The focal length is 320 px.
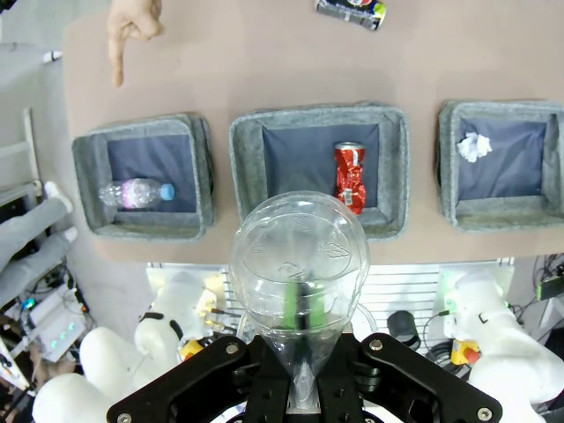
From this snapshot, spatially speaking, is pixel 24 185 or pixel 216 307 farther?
pixel 24 185

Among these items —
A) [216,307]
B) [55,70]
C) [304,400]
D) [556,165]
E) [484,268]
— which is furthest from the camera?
[55,70]

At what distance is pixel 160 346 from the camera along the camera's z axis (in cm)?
63.7

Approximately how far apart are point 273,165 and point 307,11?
28.9 cm

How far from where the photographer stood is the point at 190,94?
1.826 ft

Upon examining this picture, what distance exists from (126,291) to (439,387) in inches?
88.54

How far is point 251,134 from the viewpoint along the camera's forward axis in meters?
0.56

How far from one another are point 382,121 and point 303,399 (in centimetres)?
51.3

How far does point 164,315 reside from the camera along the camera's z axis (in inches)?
28.35

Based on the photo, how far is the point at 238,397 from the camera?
0.339 ft

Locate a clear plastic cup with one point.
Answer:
[300, 265]

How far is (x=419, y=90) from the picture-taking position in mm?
500

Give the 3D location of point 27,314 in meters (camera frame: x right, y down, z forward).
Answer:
(-1.902, 0.720, 1.711)

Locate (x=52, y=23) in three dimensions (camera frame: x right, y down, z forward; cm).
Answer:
(-146.5, -121.1, 132.9)

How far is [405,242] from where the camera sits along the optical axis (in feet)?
1.99

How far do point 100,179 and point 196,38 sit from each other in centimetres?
37.2

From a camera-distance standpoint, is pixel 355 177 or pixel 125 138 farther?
pixel 125 138

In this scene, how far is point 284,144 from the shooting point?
563mm
